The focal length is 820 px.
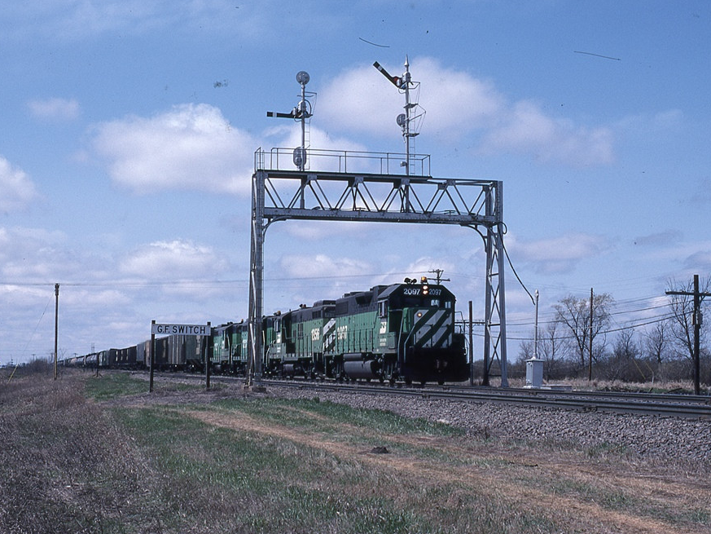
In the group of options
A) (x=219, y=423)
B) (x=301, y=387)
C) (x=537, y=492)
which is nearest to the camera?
(x=537, y=492)

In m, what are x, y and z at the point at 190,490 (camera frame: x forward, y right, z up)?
(8.88, -1.79, -2.42)

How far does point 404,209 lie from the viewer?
32.6 m

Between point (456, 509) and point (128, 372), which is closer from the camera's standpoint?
point (456, 509)

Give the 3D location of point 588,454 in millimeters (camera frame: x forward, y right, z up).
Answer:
(12238, 3504, -2818)

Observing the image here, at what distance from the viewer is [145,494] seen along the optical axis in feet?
29.4

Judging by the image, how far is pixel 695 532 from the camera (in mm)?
7019

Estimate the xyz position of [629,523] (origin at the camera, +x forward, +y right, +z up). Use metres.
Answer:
(7.33, 2.47, -2.31)

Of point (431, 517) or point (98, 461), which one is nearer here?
point (431, 517)

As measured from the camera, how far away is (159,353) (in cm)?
7541

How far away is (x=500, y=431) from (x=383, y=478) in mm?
6609

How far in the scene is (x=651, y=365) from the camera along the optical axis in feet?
221

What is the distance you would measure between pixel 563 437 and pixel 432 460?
3.50 m

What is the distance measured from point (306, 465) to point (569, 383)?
39.7 metres

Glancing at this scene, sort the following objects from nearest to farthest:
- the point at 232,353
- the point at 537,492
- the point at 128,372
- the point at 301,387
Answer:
the point at 537,492
the point at 301,387
the point at 232,353
the point at 128,372

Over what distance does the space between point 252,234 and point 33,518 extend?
25.1 m

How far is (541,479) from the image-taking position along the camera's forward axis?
9.84 meters

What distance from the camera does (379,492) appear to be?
8.75 meters

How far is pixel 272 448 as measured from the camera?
1262cm

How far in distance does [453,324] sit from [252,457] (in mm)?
21100

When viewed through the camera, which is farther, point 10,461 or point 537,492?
point 10,461

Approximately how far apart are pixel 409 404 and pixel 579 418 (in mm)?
6392

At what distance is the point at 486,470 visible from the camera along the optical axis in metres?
10.8
